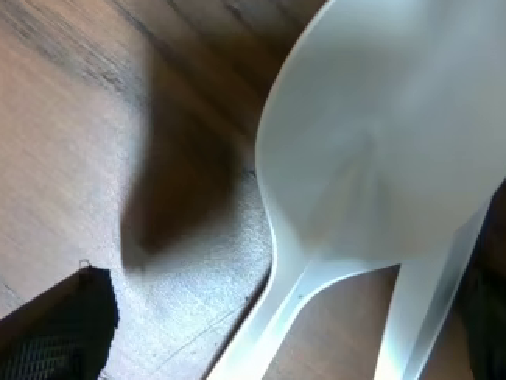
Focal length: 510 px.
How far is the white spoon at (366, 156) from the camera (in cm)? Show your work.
Actual span: about 3.8 cm
Edges: (271, 93), (464, 221)
Span in pixels = sqrt((464 - 271)^2 + (221 - 93)^2) = 232 px
Distance = focal length * actual span / span in pixels = 510 * 3.8 / 232 = 8.4 cm
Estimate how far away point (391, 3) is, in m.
0.074
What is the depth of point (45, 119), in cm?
9.6
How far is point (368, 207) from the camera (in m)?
0.087
